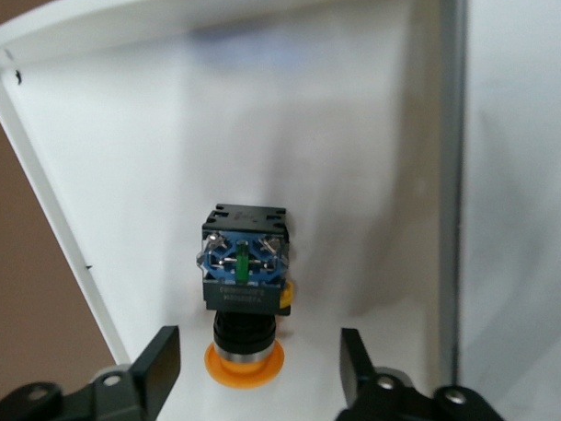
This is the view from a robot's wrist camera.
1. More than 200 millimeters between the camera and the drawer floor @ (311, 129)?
no
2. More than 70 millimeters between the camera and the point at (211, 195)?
yes
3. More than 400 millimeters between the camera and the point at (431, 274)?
no
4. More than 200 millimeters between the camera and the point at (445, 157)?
no
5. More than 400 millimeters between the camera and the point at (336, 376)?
no
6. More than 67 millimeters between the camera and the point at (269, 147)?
yes
